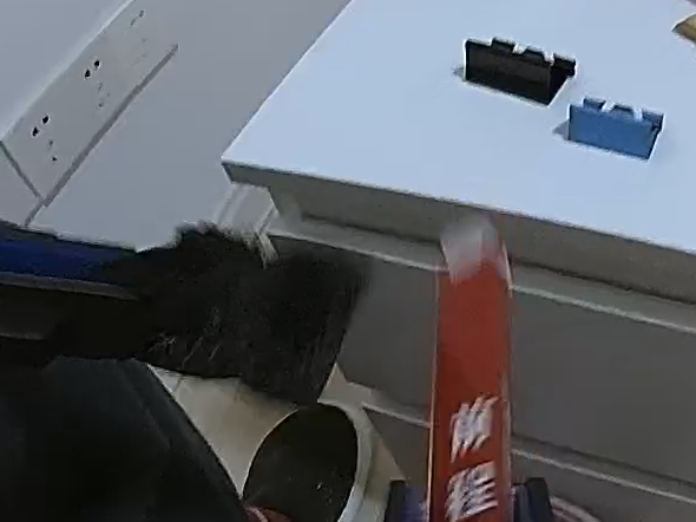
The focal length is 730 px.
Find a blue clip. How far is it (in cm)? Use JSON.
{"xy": [612, 128], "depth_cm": 25.5}
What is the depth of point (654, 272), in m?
0.25
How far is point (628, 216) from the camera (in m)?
0.24
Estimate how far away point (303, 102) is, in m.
0.31
